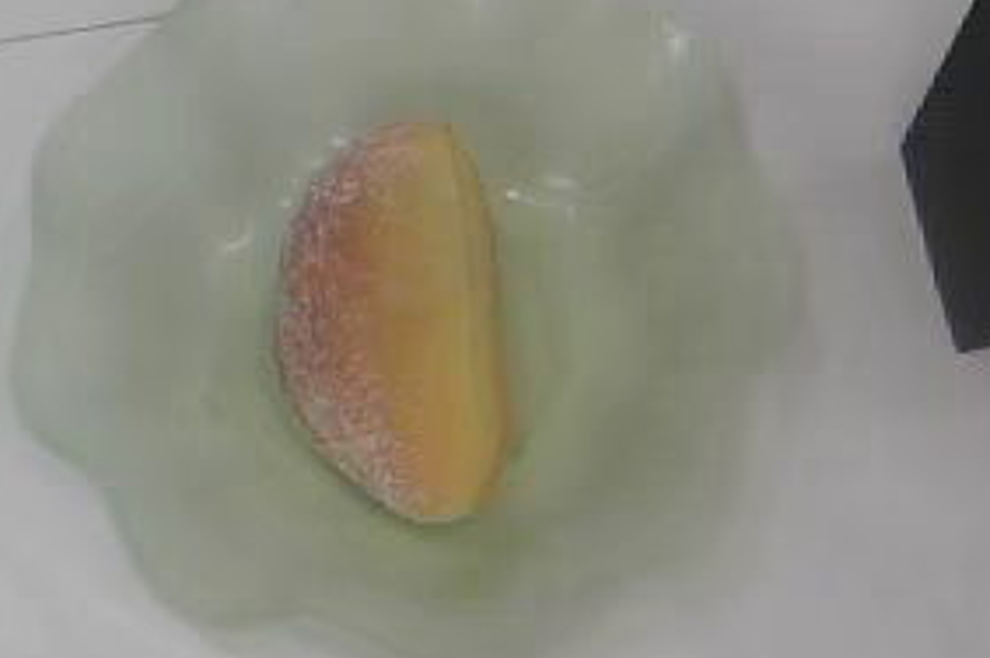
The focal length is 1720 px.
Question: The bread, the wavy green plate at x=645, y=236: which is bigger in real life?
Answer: the wavy green plate

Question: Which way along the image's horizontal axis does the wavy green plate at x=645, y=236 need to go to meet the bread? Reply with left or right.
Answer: left

